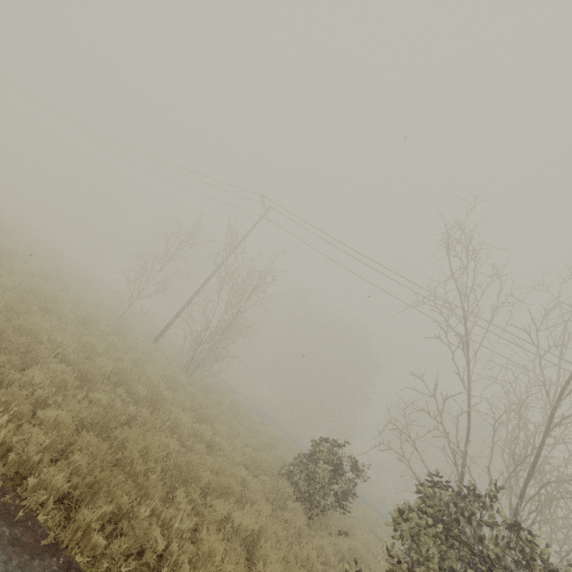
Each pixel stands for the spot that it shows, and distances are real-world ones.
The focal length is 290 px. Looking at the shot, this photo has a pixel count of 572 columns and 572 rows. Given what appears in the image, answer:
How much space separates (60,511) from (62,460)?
62 cm

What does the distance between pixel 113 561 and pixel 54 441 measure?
1.90 meters

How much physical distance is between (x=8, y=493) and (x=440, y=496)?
7750mm

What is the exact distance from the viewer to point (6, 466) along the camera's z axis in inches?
143

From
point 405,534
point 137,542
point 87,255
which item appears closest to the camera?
point 137,542

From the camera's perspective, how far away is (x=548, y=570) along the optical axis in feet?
16.1

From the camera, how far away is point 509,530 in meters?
5.36

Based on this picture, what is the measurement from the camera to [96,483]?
12.6 feet

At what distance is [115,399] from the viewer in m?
7.20

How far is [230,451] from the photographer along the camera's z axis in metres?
8.84

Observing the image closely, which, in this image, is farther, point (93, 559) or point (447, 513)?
point (447, 513)

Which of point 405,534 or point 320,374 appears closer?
point 405,534

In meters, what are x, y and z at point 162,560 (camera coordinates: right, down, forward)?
(-1.74, 3.86, 4.01)

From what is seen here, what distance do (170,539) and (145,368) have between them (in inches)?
301

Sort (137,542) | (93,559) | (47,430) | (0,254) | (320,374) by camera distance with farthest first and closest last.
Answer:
(320,374) → (0,254) → (47,430) → (137,542) → (93,559)

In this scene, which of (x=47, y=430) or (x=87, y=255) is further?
(x=87, y=255)
